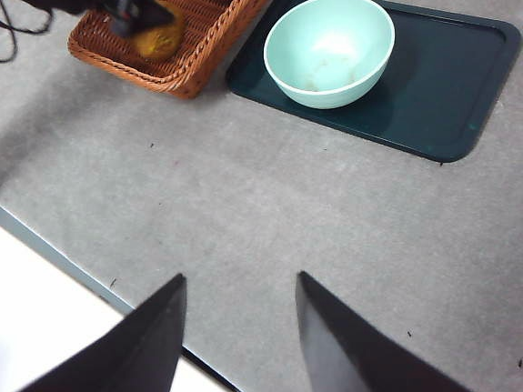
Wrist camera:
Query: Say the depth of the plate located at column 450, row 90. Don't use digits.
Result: Thirty-nine centimetres.
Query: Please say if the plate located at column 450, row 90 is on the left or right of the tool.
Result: Right.
